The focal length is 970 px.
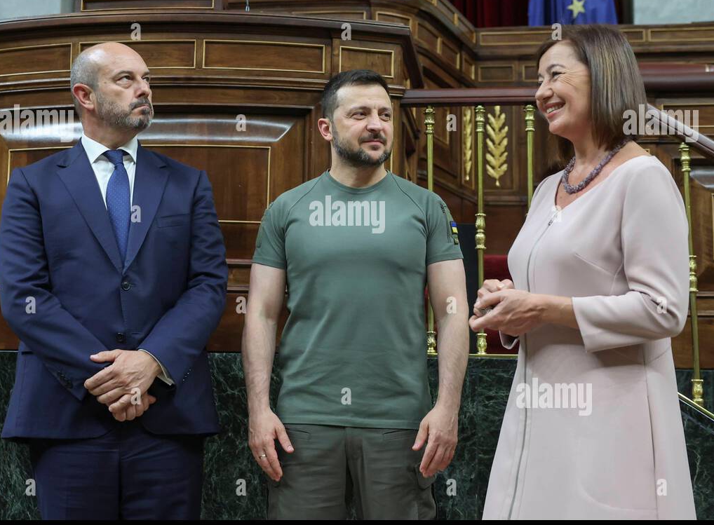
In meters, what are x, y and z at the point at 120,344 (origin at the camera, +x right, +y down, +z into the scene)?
(-0.52, 0.18, 2.13)

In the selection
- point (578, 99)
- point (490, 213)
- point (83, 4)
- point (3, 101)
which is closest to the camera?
point (578, 99)

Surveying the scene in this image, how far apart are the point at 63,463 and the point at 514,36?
527 cm

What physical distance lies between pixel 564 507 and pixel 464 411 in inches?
43.6

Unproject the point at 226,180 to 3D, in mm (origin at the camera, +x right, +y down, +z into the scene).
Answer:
(-427, -268, 3160)

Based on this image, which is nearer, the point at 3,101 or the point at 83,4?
the point at 3,101

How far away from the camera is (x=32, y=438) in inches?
81.6

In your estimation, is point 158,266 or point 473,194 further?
point 473,194

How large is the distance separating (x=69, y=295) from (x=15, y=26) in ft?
5.08

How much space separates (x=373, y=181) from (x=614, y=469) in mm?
886

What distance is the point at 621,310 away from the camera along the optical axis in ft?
5.47

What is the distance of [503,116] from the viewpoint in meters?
5.76

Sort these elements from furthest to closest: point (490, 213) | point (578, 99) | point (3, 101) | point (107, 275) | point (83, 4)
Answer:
point (490, 213)
point (83, 4)
point (3, 101)
point (107, 275)
point (578, 99)

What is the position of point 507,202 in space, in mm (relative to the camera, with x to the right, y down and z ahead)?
(900, -361, 5817)

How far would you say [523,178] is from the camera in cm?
600

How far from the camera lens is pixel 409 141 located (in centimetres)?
433

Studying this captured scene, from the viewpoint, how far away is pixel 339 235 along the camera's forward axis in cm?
212

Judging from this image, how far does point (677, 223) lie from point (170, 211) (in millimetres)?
1138

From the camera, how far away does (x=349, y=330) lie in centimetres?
206

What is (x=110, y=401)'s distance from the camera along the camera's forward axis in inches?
80.1

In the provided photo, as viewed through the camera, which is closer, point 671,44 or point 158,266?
point 158,266

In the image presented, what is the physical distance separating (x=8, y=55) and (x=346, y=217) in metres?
1.77
